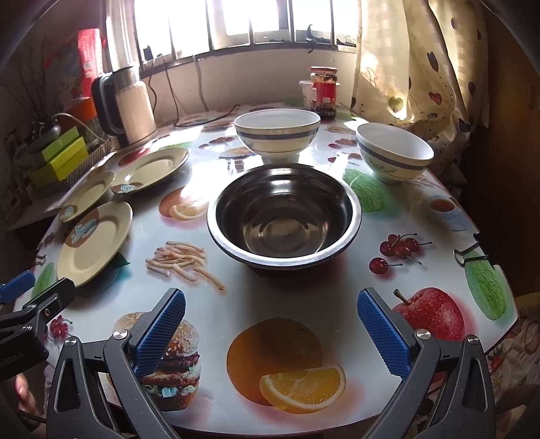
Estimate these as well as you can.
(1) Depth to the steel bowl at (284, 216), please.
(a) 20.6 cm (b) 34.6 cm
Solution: a
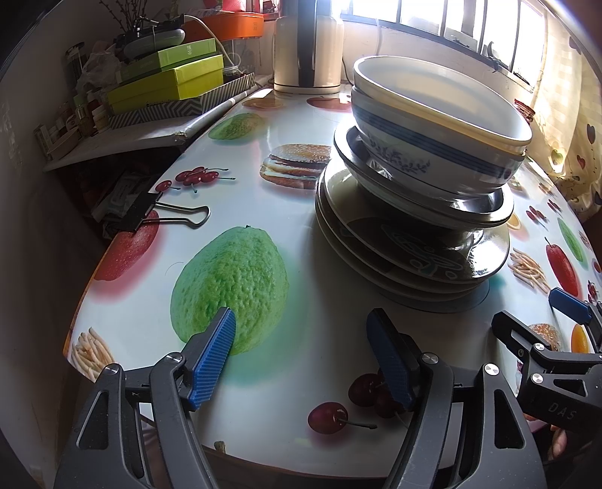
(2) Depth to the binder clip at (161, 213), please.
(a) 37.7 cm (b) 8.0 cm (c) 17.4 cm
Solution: c
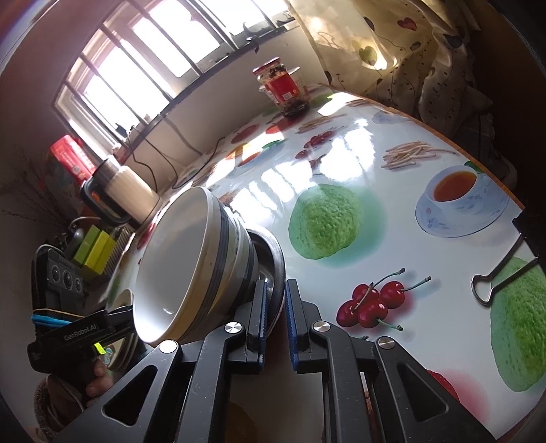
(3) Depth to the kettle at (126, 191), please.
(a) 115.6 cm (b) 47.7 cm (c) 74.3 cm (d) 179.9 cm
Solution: b
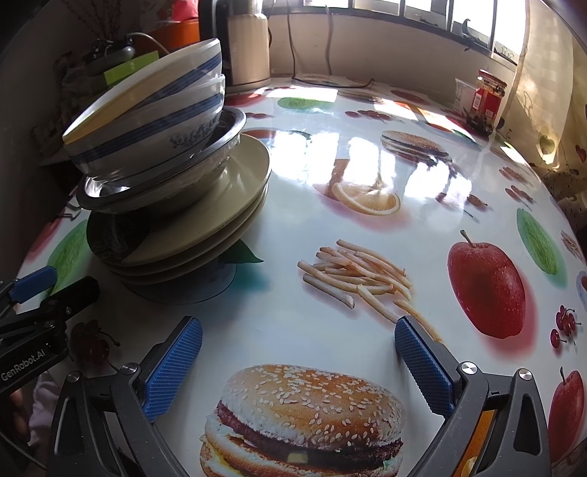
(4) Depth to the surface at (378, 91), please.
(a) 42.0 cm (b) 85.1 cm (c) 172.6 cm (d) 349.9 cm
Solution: a
